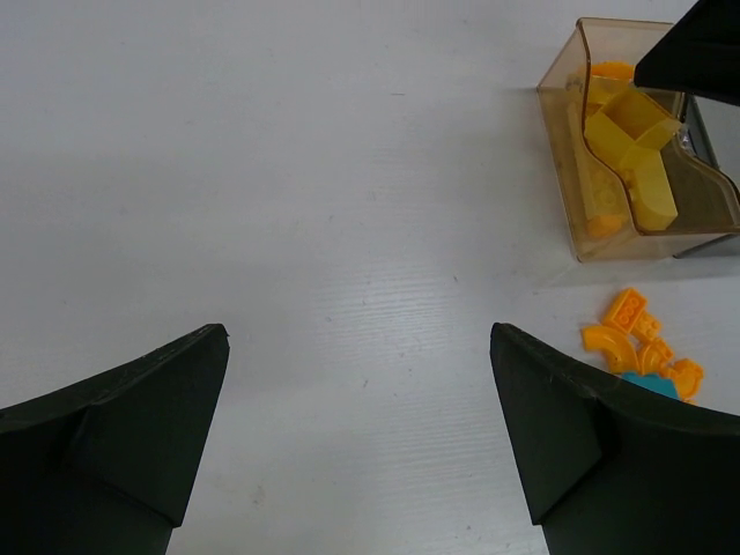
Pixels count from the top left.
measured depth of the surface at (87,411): 8.0 centimetres
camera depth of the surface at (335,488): 25.5 centimetres
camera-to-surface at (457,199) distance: 32.2 centimetres
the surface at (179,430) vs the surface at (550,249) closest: the surface at (179,430)
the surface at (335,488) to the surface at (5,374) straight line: 19.2 centimetres
